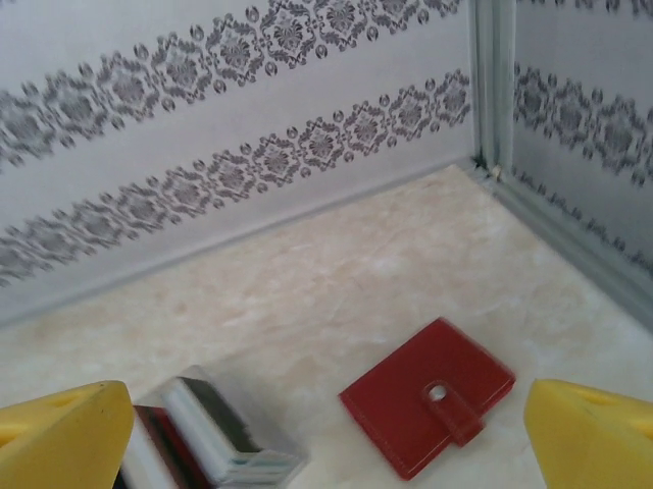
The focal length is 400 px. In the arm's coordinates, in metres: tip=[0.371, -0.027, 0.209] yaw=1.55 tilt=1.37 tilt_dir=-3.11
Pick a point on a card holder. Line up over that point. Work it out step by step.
Card holder: at (430, 409)
Going straight down, the gripper lands: below the picture
Offset right in the picture ~ 0.020 m
Offset up in the picture ~ 0.095 m
Picture right, in the arm's axes = (cos(yaw), sin(yaw)) = (cos(1.55), sin(1.55)) = (0.021, 1.000)
Picture up, in the arm's axes = (-sin(yaw), cos(yaw)) = (-1.000, 0.021)
Move = offset right * picture right + offset up * picture up = 0.020 * (0.021, 1.000) + 0.095 * (-1.000, 0.021) = (-0.095, 0.022) m
Goal = tip + move = (0.371, -0.027) + (-0.095, 0.022) = (0.276, -0.005) m
Distance to move = sqrt((-0.095)**2 + 0.022**2) = 0.098 m
Lined up to begin with (within 0.02 m)? 0.098 >= 0.02, so no
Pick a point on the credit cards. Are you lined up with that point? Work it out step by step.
Credit cards: at (218, 433)
Going straight down, the gripper lands: below the picture
Offset right in the picture ~ -0.112 m
Offset up in the picture ~ 0.078 m
Picture right, in the arm's axes = (cos(yaw), sin(yaw)) = (cos(1.55), sin(1.55)) = (0.021, 1.000)
Picture up, in the arm's axes = (-sin(yaw), cos(yaw)) = (-1.000, 0.021)
Move = offset right * picture right + offset up * picture up = -0.112 * (0.021, 1.000) + 0.078 * (-1.000, 0.021) = (-0.080, -0.110) m
Goal = tip + move = (0.371, -0.027) + (-0.080, -0.110) = (0.291, -0.137) m
Distance to move = sqrt((-0.080)**2 + (-0.110)**2) = 0.136 m
Lined up (within 0.02 m)? 0.136 >= 0.02, so no
